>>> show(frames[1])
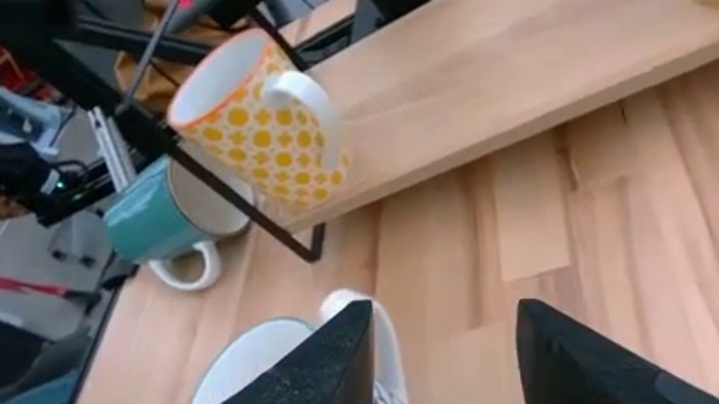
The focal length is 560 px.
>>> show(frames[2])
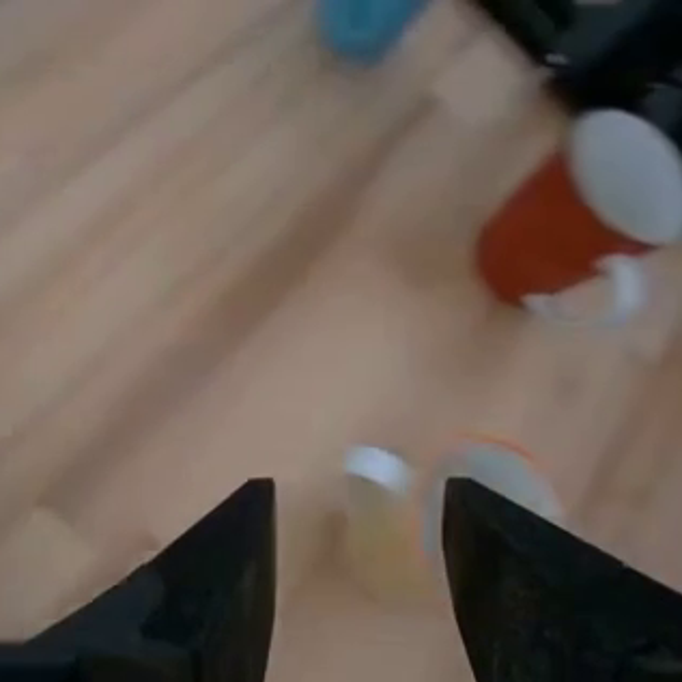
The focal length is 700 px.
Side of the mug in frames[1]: left.
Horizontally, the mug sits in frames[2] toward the right.
